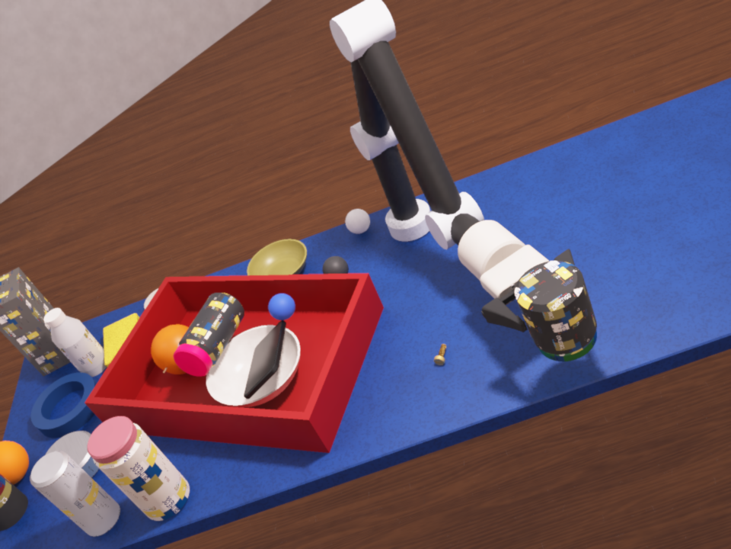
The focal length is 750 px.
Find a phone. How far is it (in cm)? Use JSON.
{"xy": [265, 359], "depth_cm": 105.7}
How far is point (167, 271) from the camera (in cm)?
278.9
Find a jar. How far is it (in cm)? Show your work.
Location: (209, 334)
Edges: (185, 371), (234, 297)
Span in the image = sqrt((234 - 185)^2 + (371 - 297)^2) = 89 px
True span ≈ 13.2 cm
Depth = focal length * true span / span in the image = 750 * 13.2 / 89 = 111.2 cm
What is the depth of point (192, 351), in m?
1.070
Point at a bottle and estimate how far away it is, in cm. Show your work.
Location: (75, 342)
Edges: (62, 352), (87, 331)
Span in the image = sqrt((87 - 62)^2 + (352 - 331)^2) = 33 px
True span ≈ 5.2 cm
Depth = focal length * true span / span in the image = 750 * 5.2 / 33 = 118.2 cm
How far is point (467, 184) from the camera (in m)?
1.316
